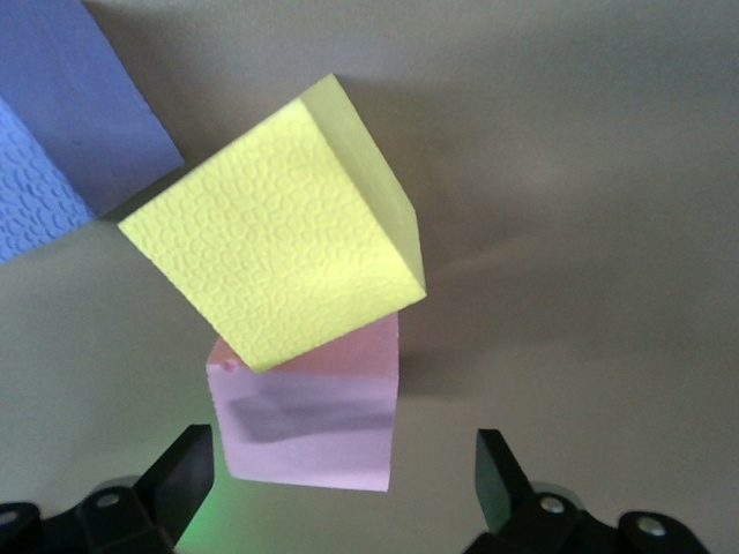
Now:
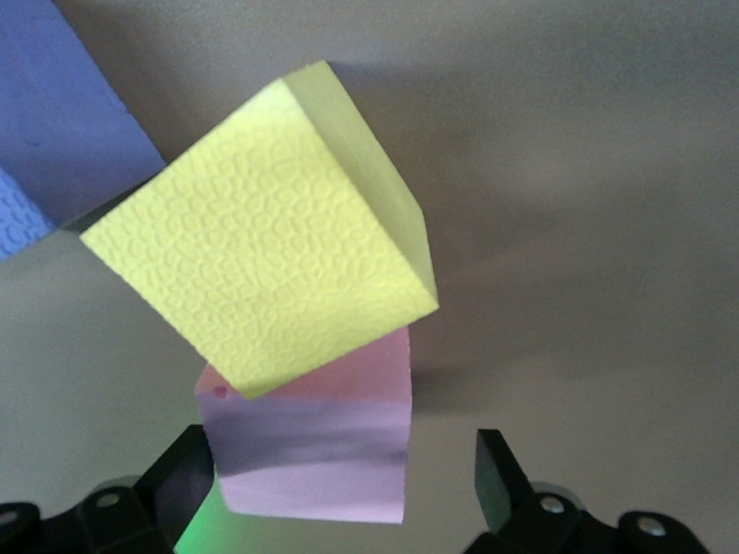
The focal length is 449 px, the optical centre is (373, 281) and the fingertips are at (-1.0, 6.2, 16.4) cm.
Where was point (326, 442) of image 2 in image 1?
[321, 414]
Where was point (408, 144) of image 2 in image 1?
[404, 151]
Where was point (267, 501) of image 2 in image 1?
[267, 468]
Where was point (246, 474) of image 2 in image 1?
[249, 443]
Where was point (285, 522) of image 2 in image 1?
[282, 487]
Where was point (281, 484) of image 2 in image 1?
[280, 452]
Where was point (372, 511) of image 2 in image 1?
[360, 479]
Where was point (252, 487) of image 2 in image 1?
[254, 454]
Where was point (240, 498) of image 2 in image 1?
[243, 464]
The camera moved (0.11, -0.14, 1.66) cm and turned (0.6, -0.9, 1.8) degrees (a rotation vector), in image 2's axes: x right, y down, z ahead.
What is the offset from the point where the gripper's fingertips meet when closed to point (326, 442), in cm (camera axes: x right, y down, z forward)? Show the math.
Same point in image 1: (321, 414)
Lens distortion: small
Corrected for the turn = (321, 414) rotated by (-0.6, 0.9, -1.8) degrees = (332, 420)
Shift in y = 420 - 442 = -22 px
Pixels from centre = 420 - 281 = 139 px
Depth = (focal length · move down - pixels from centre · move ahead) / shift = (449 · (-0.14) - 139 · 1.66) / (-22) = (-62.86 - 230.74) / (-22) = -293.6 / (-22) = 13.3 cm
Right of the camera = (x - centre x) · depth / focal length = (326 - 373) · 13.3 / 449 = -1.4 cm
Down from the camera = (y - centre y) · depth / focal length = (442 - 281) · 13.3 / 449 = 4.8 cm
Offset = (right, down, depth) - fingertips = (-1.4, 4.8, 13.3) - (-1.0, 6.2, 16.4) = (-0.4, -1.4, -3.1) cm
Is that point where the fingertips would close? maybe
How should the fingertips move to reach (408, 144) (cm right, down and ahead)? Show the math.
Same point in image 1: (404, 151)
Lens distortion: small, but the point shifts too little to triangulate reliably
Depth by eye ≈ 14.8 cm
Right of the camera = (x - centre x) · depth / focal length = (408 - 373) · 14.8 / 449 = 1.2 cm
Down from the camera = (y - centre y) · depth / focal length = (144 - 281) · 14.8 / 449 = -4.5 cm
Offset = (right, down, depth) - fingertips = (1.2, -4.5, 14.8) - (-1.0, 6.2, 16.4) = (2.2, -10.7, -1.6) cm
Is that point where the fingertips would close? no
